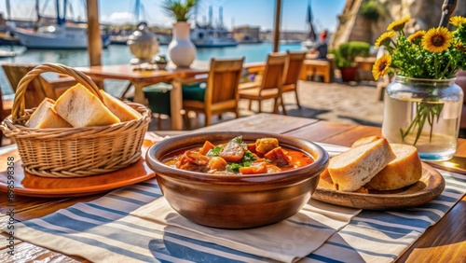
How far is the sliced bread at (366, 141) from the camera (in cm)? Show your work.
Edge pixels: (350, 146), (380, 136)
Physical span ≈ 7.0 cm
Span in the image = √((380 − 350)² + (146 − 136)²) = 32 px
Focal length ≈ 440 px
Depth = focal length × physical span ÷ span in the image = 440 × 7.0 ÷ 32 = 96.2 cm
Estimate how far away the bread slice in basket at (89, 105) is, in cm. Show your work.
Edge pixels: (72, 86), (111, 124)
Physical span ≈ 11.1 cm
Span in the image = √((111 − 72)² + (124 − 86)²) = 54 px
Depth = focal length × physical span ÷ span in the image = 440 × 11.1 ÷ 54 = 90.4 cm
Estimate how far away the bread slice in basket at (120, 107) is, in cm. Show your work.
Edge pixels: (99, 90), (140, 117)
Physical span ≈ 11.0 cm
Span in the image = √((140 − 99)² + (117 − 90)²) = 49 px
Depth = focal length × physical span ÷ span in the image = 440 × 11.0 ÷ 49 = 98.8 cm
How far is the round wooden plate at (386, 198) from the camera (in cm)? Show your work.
Edge pixels: (316, 199), (438, 171)
Physical span ≈ 22.8 cm
Span in the image = √((438 − 316)² + (199 − 171)²) = 125 px
Depth = focal length × physical span ÷ span in the image = 440 × 22.8 ÷ 125 = 80.3 cm
